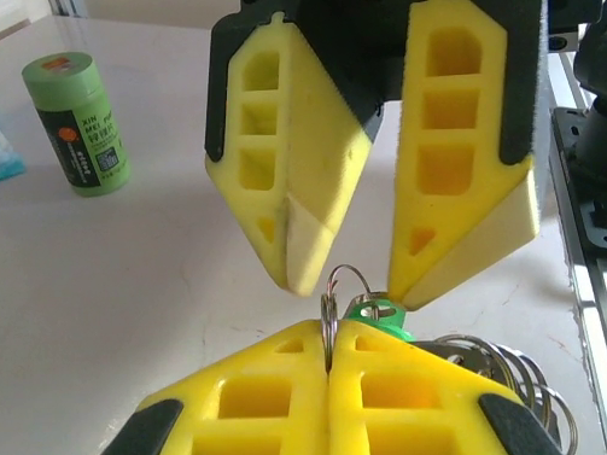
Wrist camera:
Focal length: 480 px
From the lens, the small green cylinder @ (80,122) is about 34.9 cm away.
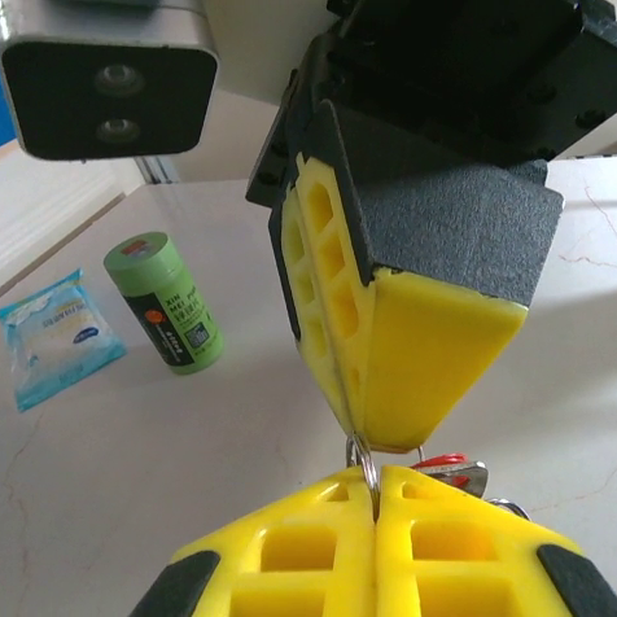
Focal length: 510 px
From the lens, the green cylinder @ (162,302) is about 36.9 cm away.
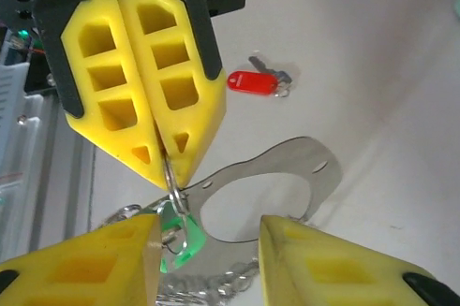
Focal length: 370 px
From the lens, the red key @ (254,80) is about 34.2 cm away.
